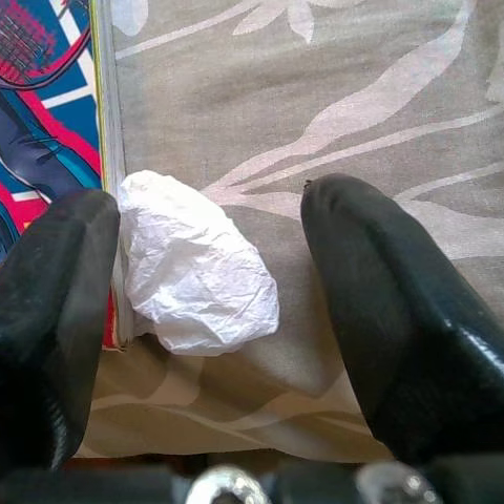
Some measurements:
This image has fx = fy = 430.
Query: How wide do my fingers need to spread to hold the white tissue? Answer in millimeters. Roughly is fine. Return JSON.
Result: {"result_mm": 32}
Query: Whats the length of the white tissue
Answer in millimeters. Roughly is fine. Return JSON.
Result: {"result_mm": 51}
